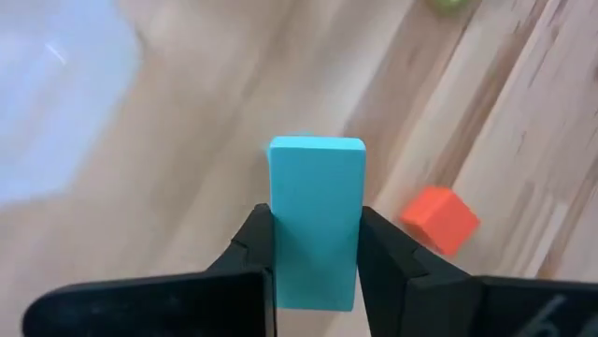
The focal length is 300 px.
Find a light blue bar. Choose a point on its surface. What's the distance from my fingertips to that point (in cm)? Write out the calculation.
Where the fingertips would meet: pixel (329, 224), depth ≈ 11.0 cm
Light blue bar: pixel (316, 163), depth ≈ 8.9 cm
Forward = object depth − fingertip depth = 8.9 − 11.0 = -2.1 cm
Right of the fingertips ≈ -0.6 cm
Down from the fingertips ≈ -2.1 cm
Straight-line distance = √(forward² + right² + down²) = √((-2.1)² + (-0.6)² + (-2.1)²) = 3.0 cm
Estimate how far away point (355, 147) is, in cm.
9.0
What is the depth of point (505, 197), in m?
0.212
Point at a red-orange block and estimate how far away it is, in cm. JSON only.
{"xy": [441, 221], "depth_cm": 17.8}
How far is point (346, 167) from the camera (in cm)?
9.0
